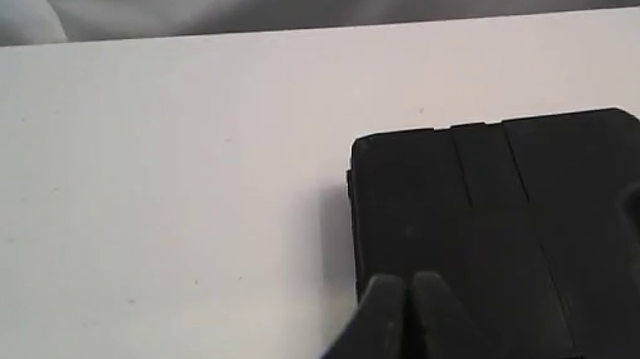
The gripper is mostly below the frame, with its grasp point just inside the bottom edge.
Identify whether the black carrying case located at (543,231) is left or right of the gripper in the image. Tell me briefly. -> Easy: right.
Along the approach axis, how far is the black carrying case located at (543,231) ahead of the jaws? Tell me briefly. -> Around 0.253 m to go.
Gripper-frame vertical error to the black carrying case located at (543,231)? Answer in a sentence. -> Move the gripper 0.097 m down.
